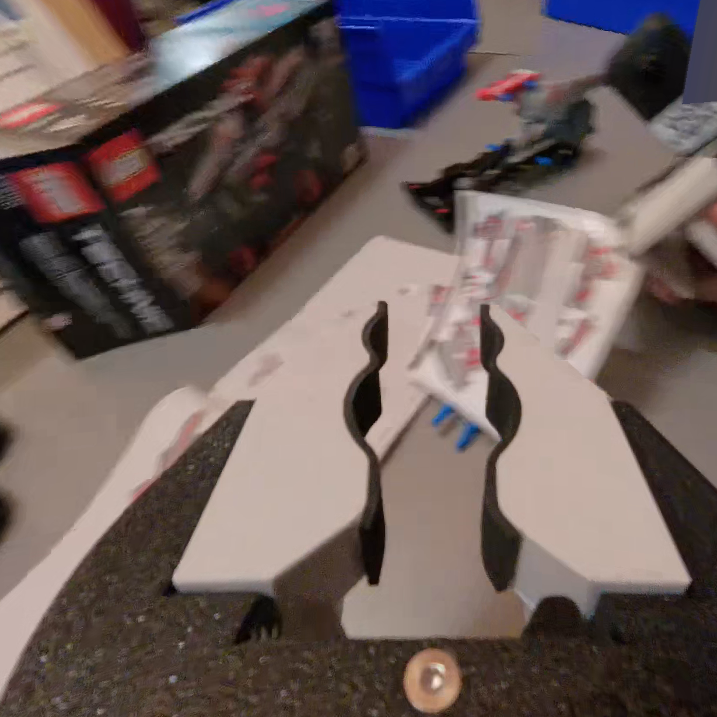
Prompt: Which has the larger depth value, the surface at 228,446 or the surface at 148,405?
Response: the surface at 148,405

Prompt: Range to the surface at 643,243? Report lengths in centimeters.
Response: approx. 18.7 centimetres

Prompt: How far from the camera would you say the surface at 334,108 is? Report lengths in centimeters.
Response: approx. 43.6 centimetres

